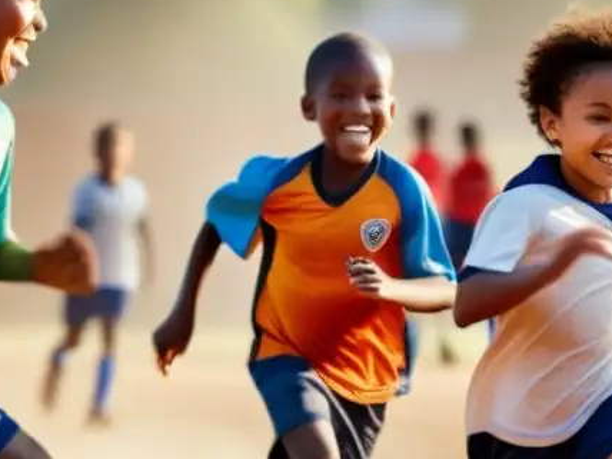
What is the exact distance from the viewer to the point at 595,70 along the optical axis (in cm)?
588

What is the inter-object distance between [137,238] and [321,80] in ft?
29.6

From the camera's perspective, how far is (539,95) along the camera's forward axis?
19.8 ft

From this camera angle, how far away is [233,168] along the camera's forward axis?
3595cm

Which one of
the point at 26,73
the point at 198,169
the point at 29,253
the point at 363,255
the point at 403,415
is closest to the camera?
the point at 29,253

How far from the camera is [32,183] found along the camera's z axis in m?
34.8

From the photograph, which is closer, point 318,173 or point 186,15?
point 318,173

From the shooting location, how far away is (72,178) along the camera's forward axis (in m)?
34.9

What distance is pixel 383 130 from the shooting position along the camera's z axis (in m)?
7.19

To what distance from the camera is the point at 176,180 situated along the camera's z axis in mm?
35730

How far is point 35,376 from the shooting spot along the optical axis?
19060 millimetres

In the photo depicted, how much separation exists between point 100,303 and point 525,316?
30.3 ft

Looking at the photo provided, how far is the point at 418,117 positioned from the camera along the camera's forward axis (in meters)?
20.6

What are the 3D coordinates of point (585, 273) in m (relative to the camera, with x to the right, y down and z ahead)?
(0.65, 0.10, 5.82)

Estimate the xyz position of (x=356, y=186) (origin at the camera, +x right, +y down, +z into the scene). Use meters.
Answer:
(0.14, -0.12, 6.98)

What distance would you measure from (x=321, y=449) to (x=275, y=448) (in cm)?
25

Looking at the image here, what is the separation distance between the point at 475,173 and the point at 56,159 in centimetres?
1587

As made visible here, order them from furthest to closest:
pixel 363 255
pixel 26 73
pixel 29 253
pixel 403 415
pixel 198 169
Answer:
pixel 26 73 → pixel 198 169 → pixel 403 415 → pixel 363 255 → pixel 29 253

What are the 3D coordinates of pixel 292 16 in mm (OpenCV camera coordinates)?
(-425, -6687, 79434)

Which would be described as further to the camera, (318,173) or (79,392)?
(79,392)

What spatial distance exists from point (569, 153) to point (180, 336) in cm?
149

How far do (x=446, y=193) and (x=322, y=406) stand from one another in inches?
534

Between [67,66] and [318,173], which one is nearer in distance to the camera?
[318,173]
